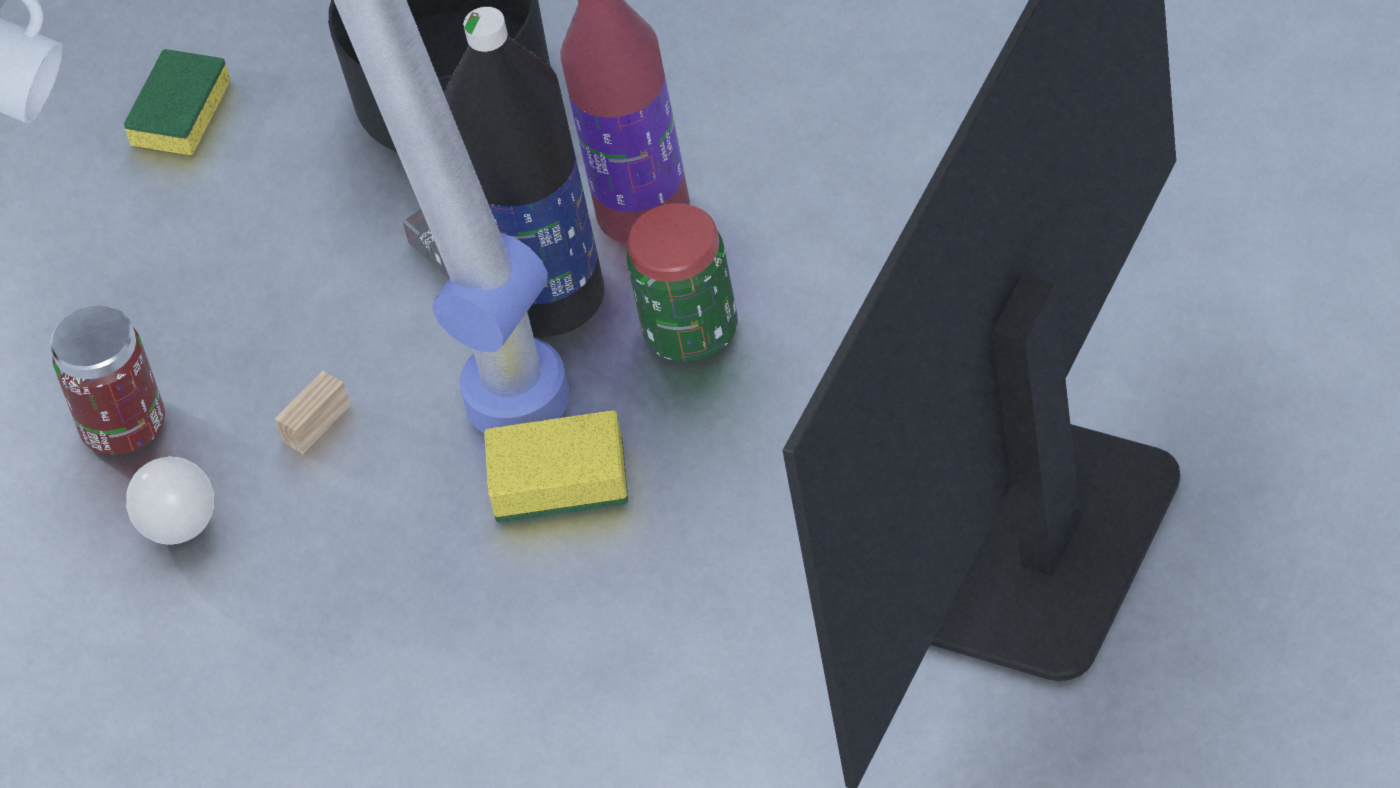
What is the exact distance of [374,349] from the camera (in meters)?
3.590

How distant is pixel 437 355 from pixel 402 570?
0.209 metres

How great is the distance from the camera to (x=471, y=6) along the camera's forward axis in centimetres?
380.1

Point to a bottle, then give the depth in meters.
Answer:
[527,166], 3.425 meters

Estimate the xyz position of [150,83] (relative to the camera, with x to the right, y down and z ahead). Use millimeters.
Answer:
(-452, -256, 3768)

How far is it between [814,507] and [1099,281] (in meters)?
0.522

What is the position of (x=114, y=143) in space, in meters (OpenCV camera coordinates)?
(-0.482, -0.206, 3.768)

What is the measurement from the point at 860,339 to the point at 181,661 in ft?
2.434

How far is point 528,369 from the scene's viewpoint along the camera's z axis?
3.483 m

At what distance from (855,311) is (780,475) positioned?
167mm

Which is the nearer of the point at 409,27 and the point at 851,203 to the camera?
the point at 409,27

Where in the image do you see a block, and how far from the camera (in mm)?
(312, 412), 3520 mm

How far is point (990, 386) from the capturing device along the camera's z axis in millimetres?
3189

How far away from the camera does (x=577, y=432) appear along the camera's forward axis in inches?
136.40

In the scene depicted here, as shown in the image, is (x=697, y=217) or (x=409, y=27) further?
(x=697, y=217)

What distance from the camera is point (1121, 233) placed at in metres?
3.384

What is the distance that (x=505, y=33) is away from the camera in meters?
3.368

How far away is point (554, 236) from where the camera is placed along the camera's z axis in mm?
3492

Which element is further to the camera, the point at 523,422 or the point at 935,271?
the point at 523,422
